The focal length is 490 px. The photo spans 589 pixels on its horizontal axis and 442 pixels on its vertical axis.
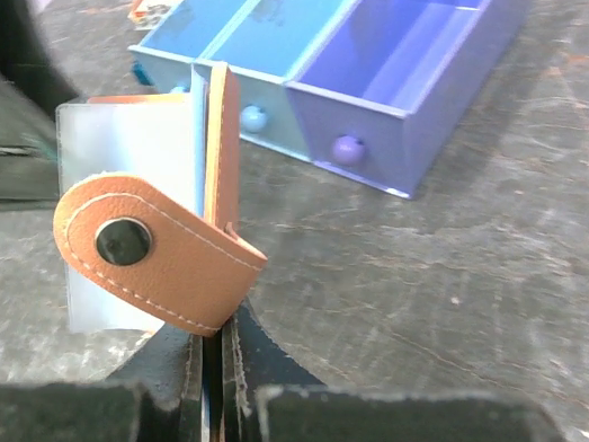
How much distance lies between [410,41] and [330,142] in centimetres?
12.4

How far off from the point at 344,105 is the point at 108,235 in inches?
8.25

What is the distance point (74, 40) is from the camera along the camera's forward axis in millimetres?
552

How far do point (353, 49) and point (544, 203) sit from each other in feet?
0.480

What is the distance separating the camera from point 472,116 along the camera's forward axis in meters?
0.334

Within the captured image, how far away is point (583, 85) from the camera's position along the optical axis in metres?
0.325

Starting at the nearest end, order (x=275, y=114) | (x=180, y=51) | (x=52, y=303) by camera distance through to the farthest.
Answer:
(x=275, y=114), (x=52, y=303), (x=180, y=51)

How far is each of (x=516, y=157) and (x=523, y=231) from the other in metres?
0.051

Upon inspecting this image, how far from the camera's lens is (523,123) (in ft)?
1.054

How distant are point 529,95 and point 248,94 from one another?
0.176 meters

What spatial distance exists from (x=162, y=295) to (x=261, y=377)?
0.94 inches

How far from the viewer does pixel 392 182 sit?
1.015ft

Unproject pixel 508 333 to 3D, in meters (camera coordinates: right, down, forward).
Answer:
(0.104, 0.056, 0.257)

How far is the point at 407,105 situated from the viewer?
348 millimetres

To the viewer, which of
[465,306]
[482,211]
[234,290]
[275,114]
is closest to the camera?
[234,290]

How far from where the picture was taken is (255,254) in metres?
0.097

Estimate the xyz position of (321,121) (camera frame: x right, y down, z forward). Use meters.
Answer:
(0.014, -0.059, 0.295)

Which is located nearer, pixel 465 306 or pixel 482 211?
pixel 465 306

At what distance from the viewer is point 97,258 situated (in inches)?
3.15

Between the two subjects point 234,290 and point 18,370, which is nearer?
point 234,290

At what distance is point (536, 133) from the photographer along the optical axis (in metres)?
0.315

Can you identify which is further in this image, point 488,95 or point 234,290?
point 488,95

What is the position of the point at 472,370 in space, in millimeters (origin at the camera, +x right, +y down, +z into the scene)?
(86, 74, 251)
